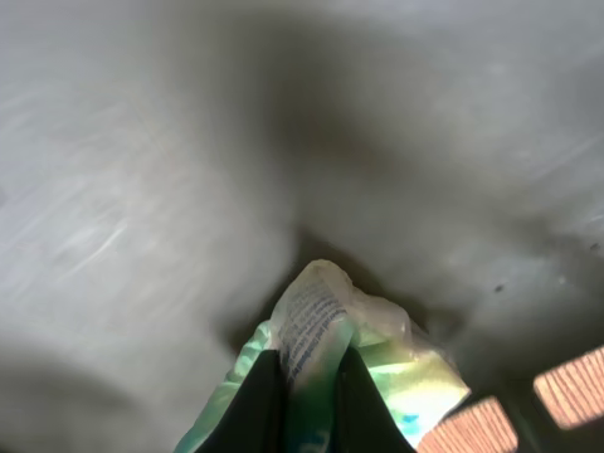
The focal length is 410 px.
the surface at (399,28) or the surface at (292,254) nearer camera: the surface at (399,28)
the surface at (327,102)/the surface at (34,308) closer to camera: the surface at (327,102)
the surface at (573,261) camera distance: 11.4 cm
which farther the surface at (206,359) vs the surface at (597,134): the surface at (206,359)
